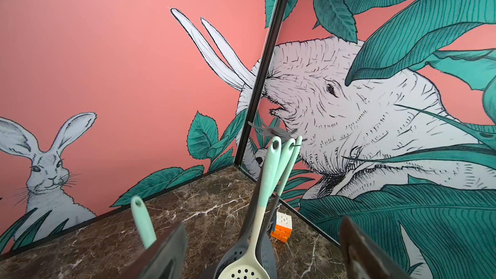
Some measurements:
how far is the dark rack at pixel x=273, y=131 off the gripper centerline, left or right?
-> 1.9 centimeters to the right
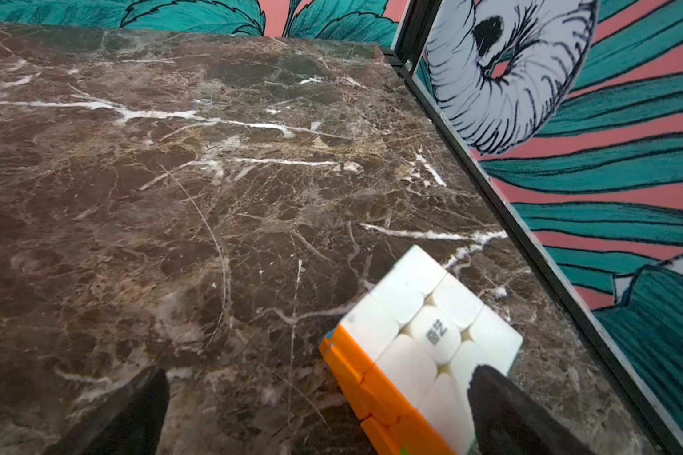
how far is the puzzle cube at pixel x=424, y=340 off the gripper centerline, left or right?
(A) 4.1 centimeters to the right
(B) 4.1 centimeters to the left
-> A
